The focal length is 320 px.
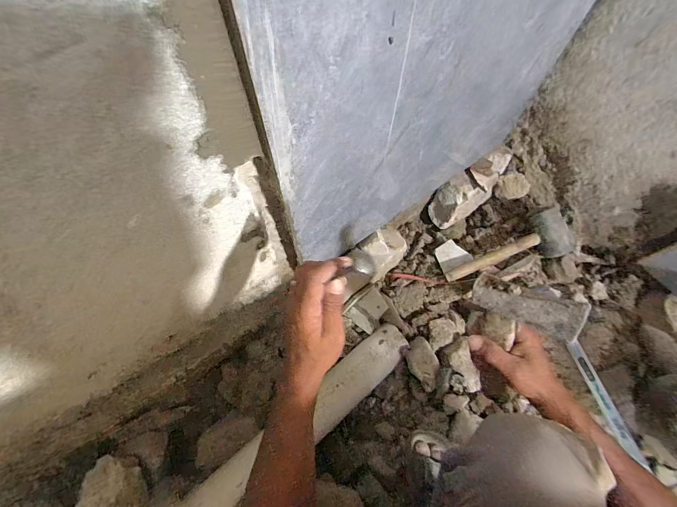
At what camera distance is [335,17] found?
0.24 m

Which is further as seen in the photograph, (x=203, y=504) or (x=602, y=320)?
(x=602, y=320)

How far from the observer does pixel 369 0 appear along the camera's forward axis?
25.2 cm

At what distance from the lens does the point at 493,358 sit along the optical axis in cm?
37.3

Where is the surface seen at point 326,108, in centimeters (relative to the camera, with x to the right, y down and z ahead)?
(-1.2, -14.2, 31.2)

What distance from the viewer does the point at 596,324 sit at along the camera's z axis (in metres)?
0.65

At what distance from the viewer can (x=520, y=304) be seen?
0.32 meters

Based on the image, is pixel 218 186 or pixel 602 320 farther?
pixel 602 320

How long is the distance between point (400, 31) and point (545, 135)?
1.950 ft

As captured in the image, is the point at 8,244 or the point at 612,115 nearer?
the point at 8,244

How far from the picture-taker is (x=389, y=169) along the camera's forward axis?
0.51 meters

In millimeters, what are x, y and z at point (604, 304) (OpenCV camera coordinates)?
(560, 108, 672)

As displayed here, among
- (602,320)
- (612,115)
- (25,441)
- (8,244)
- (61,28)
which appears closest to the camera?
(61,28)

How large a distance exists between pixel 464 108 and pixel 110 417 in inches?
33.26

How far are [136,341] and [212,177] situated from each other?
30.7 cm

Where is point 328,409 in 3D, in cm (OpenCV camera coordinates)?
(-2.0, 30.5, 62.5)

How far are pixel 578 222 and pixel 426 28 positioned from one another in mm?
670

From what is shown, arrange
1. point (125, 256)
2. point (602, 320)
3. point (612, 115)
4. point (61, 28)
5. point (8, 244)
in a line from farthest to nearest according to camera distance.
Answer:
point (602, 320), point (612, 115), point (125, 256), point (8, 244), point (61, 28)

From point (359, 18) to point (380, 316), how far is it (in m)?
0.56

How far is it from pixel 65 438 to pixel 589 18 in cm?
112.4

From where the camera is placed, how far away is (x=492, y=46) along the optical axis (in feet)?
1.37

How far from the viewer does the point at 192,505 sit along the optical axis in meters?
0.52

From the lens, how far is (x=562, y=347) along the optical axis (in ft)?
2.04
